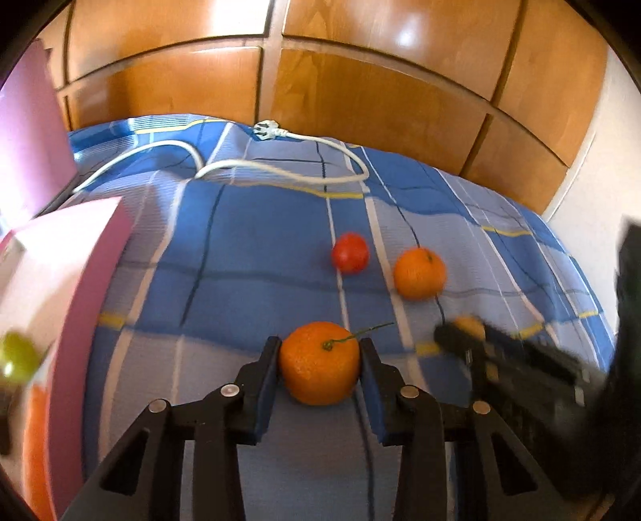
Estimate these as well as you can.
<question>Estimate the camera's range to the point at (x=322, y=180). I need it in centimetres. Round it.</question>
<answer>22</answer>
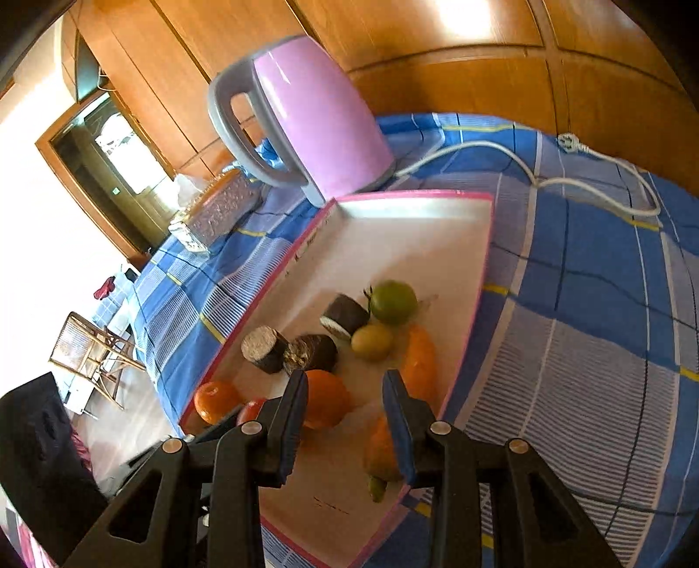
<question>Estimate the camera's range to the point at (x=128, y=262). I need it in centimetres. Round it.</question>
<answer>175</answer>
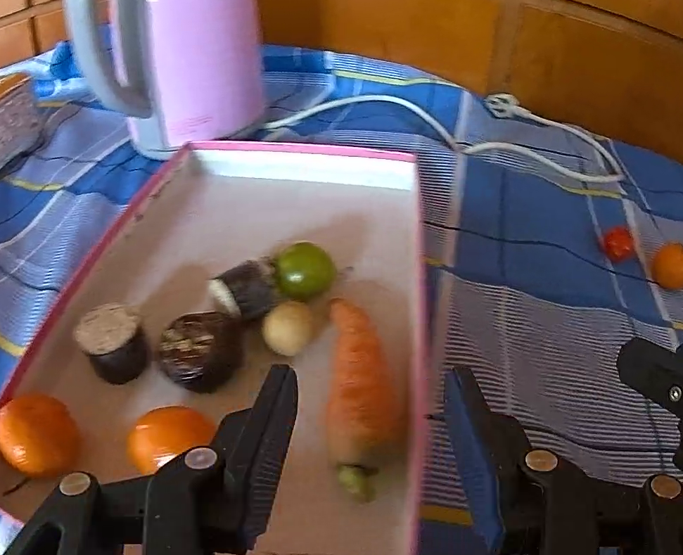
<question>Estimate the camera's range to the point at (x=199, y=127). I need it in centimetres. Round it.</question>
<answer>35</answer>
